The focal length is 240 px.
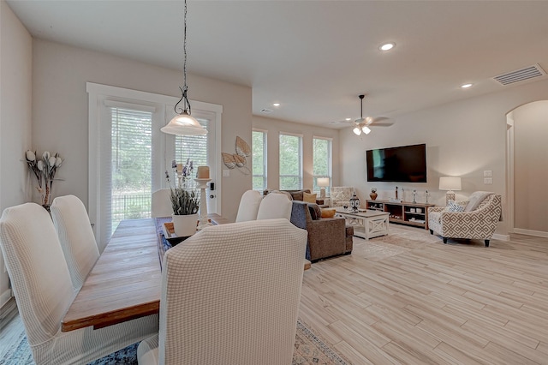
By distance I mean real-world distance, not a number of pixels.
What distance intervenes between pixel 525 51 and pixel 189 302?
185 inches

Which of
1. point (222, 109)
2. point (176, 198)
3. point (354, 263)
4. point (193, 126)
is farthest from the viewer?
point (222, 109)

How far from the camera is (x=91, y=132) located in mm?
2975

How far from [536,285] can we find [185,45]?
4841mm

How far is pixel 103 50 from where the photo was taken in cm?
302

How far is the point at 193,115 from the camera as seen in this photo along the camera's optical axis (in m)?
3.69

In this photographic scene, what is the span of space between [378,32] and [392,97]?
251cm

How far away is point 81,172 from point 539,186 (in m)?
8.02

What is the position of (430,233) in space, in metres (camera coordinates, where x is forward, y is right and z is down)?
(4.92, 3.27, 1.07)

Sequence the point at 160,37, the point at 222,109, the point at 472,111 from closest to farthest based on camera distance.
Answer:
the point at 160,37 < the point at 222,109 < the point at 472,111

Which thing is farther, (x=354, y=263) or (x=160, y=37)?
(x=354, y=263)

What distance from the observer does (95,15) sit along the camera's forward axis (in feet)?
7.78

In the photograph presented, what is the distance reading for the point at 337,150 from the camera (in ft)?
25.9

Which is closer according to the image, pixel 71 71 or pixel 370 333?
pixel 370 333

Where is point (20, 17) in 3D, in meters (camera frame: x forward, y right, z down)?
(2.40, -2.58, -1.68)

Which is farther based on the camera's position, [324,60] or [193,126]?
[324,60]

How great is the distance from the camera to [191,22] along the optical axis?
8.14ft

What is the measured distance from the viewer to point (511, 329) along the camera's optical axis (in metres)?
1.85

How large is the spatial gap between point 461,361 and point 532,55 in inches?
155

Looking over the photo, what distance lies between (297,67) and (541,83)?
13.7 ft

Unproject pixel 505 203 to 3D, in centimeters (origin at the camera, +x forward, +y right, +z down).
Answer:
(445, 439, 40)

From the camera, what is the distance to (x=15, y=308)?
2287 millimetres

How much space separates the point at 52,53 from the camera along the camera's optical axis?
282cm
